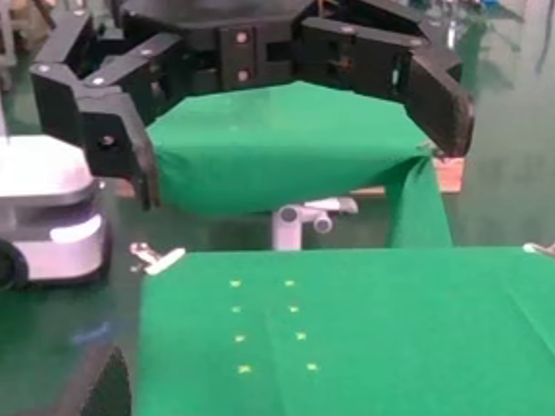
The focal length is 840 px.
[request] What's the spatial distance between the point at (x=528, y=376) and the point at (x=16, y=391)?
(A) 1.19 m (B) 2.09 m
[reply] A
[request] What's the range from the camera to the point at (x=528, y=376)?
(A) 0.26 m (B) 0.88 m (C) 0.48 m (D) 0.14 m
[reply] B
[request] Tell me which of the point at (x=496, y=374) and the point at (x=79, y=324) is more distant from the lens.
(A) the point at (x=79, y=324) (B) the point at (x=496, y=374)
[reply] A
